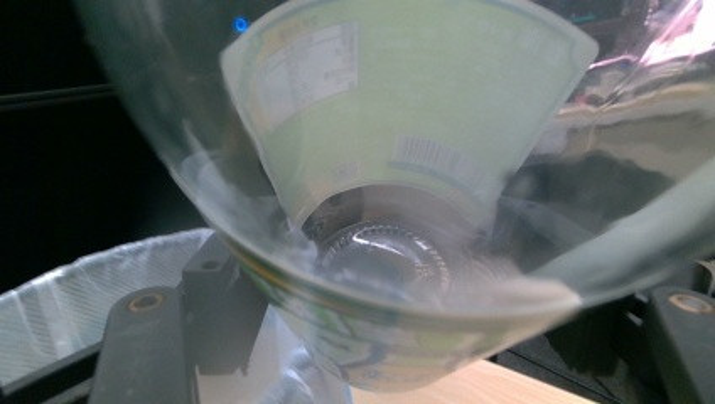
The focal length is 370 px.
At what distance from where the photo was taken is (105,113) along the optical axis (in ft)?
3.878

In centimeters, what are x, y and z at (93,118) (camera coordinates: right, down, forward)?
(-83.4, -26.3, 115.2)

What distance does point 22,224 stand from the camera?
100.1 centimetres

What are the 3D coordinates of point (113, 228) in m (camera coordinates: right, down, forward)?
(-0.798, 0.088, 1.196)

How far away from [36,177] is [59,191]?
0.215 ft

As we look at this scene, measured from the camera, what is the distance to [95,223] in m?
1.151

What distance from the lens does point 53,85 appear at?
106.1 cm

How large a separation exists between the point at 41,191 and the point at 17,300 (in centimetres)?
100.2

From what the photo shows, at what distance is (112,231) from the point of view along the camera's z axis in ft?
3.903

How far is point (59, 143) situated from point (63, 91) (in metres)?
0.156

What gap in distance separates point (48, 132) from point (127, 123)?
23.0 cm

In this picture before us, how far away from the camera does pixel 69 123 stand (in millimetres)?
1094

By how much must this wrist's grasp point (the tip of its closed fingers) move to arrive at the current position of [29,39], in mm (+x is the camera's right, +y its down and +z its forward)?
(-912, -454, 894)

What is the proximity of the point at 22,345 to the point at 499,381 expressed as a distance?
1.546 ft

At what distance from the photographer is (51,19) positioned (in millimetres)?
1047

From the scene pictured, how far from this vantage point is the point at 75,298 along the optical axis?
0.306m

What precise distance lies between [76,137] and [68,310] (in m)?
1.054

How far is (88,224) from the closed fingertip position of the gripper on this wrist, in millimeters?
1330

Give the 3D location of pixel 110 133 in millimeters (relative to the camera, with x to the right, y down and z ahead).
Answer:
(-808, -222, 1193)

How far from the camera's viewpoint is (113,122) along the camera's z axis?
1.205 meters
